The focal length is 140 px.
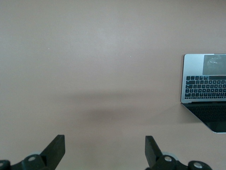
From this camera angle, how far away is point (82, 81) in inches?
22.39

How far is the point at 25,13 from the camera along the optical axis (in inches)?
20.32

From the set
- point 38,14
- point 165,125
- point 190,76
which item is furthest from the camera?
point 165,125

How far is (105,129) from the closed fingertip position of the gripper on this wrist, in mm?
463

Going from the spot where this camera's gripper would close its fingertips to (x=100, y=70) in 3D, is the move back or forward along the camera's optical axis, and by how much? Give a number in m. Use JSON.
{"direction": "forward", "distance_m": 0.400}

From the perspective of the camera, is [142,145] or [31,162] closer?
[31,162]

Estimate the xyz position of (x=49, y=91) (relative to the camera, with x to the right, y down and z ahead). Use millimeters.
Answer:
(-273, 21, 570)

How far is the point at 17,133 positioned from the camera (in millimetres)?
595

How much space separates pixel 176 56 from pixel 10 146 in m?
0.818

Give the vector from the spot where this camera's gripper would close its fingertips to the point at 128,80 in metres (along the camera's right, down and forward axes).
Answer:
(0.070, -0.089, 0.411)

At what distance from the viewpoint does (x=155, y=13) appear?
0.535m

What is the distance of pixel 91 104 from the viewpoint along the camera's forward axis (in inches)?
23.08

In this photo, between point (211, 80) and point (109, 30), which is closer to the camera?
point (109, 30)

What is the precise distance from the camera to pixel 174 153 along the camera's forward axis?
0.643 meters

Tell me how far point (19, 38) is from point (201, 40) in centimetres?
73.2

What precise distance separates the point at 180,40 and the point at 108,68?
31.5cm

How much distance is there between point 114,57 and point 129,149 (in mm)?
421

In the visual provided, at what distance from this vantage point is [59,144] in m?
0.136

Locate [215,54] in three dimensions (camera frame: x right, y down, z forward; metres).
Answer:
(0.424, -0.133, 0.567)

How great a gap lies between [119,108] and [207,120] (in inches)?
12.93

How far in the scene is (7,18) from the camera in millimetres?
516

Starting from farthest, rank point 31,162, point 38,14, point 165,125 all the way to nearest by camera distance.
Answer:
point 165,125 → point 38,14 → point 31,162

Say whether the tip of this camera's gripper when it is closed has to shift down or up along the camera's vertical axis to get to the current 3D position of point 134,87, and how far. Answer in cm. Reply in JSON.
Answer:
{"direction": "up", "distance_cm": 5.6}

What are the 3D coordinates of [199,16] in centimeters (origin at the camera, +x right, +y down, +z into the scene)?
(34.3, -28.1, 54.3)

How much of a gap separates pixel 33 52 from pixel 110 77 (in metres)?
0.323

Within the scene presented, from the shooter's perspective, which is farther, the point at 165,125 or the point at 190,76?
the point at 165,125

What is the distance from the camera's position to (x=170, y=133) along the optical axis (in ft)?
2.048
